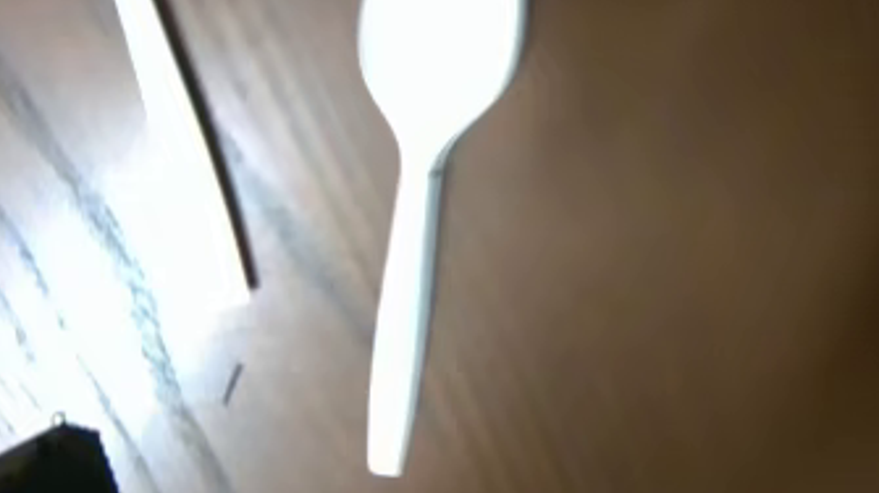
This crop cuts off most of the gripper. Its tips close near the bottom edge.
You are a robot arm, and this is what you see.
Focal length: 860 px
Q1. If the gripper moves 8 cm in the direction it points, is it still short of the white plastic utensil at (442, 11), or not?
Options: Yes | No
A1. Yes

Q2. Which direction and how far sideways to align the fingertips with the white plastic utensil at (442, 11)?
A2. Left 1.5 cm.

